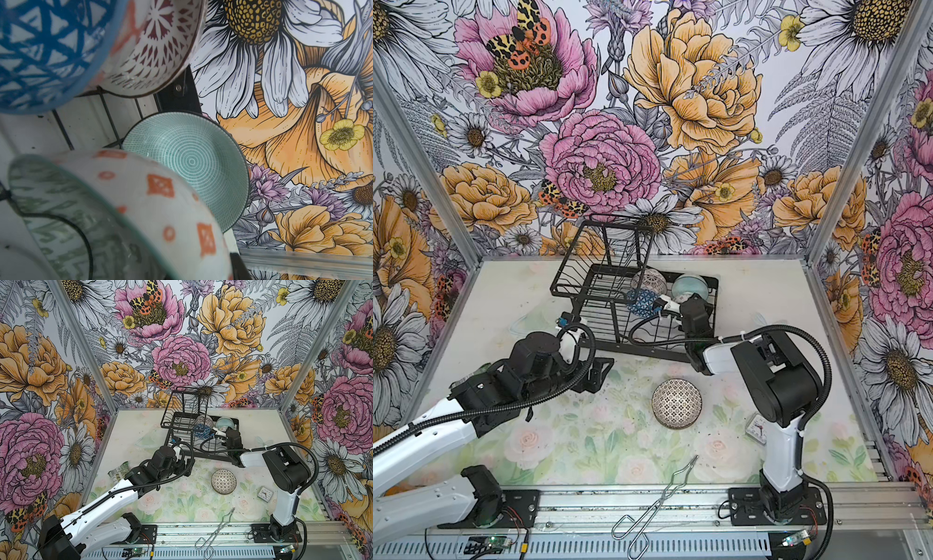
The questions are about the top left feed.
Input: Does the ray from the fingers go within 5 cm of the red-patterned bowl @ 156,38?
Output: Nope
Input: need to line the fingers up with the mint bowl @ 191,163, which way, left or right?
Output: Left for the mint bowl @ 191,163.
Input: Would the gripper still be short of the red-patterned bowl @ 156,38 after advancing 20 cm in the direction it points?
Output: Nope
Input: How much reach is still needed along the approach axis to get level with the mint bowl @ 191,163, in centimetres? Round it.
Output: 9 cm or so.
